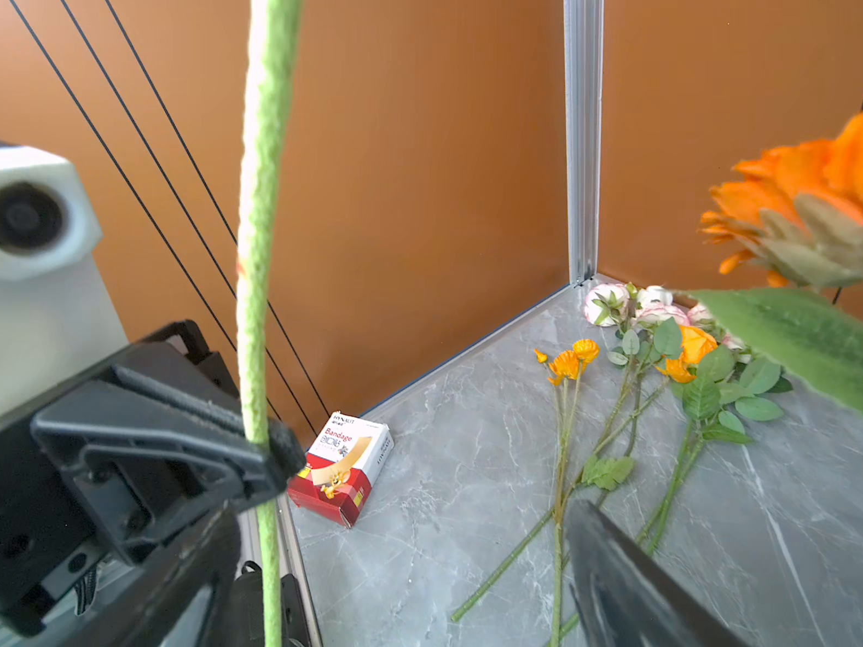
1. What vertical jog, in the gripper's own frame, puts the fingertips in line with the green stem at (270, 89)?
up: 3.5 in
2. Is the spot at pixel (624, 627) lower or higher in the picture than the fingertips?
lower
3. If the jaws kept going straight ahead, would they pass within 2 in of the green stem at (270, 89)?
no
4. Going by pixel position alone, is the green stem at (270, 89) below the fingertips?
no
